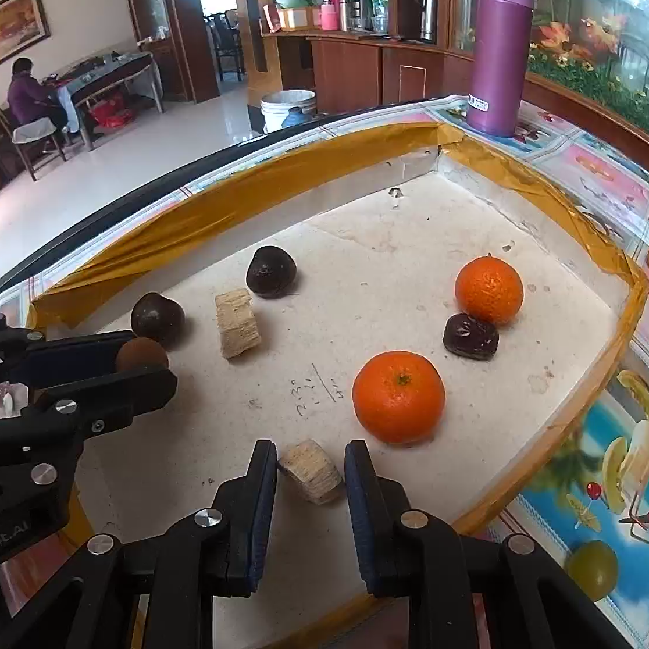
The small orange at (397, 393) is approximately 33 mm in width.
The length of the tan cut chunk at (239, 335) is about 27 mm.
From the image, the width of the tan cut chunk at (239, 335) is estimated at 16 mm.
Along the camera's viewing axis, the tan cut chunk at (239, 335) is 150 mm out.
